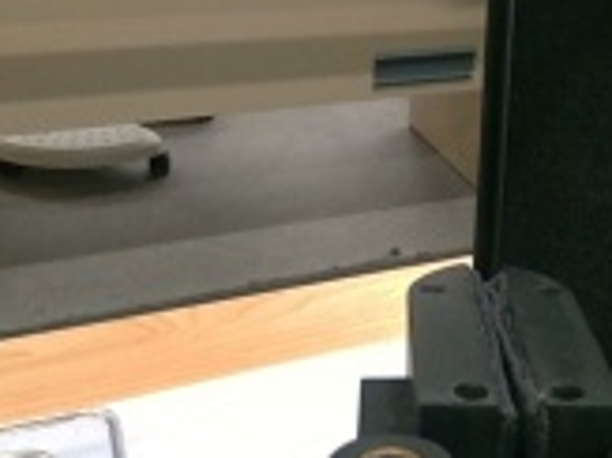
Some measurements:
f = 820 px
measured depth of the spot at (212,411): 0.41 m.
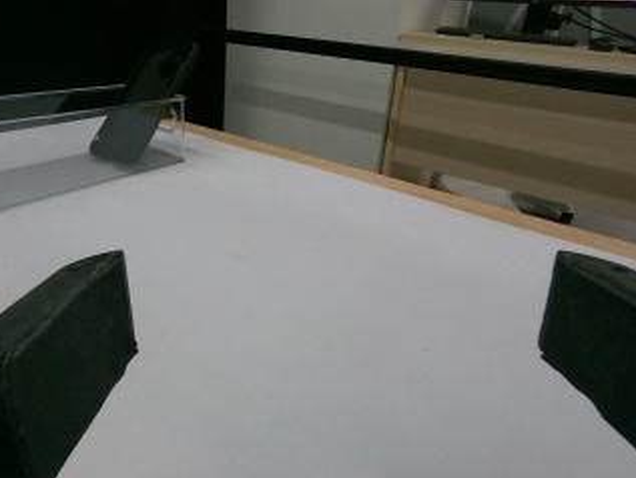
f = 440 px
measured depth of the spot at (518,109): 1.33 m.
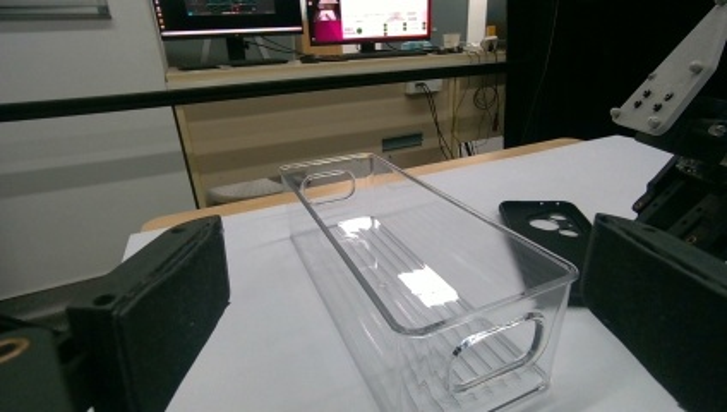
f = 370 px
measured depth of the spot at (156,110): 1.25 m.
